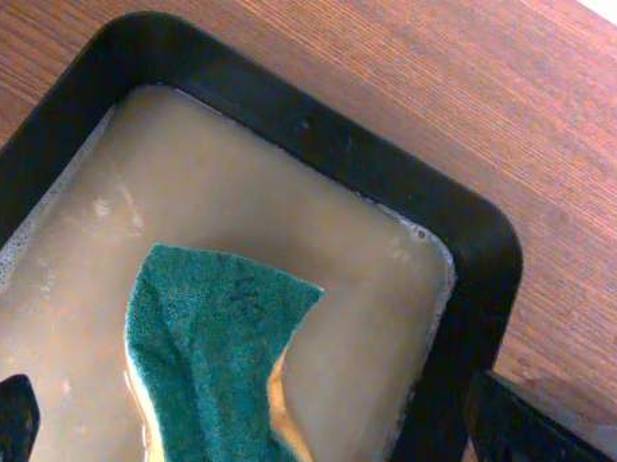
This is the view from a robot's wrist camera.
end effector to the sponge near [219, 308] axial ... 2.3 inches
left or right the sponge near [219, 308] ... Left
